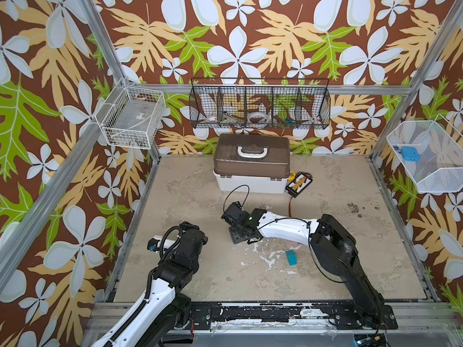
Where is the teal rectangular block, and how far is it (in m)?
(291, 256), 0.878 m
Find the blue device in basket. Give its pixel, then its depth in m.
(409, 153), 0.874 m
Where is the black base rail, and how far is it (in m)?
(318, 315), 0.766 m
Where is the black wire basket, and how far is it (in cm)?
(219, 102), 98.0 cm
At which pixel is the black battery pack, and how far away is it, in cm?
(302, 180), 110.7 cm
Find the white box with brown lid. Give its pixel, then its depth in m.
(242, 163), 0.908 m
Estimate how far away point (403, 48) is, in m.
0.844
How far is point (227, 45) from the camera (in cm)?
83.1
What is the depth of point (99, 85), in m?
0.805
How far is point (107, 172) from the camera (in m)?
0.849
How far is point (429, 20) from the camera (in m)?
0.777
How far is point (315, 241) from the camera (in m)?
0.522
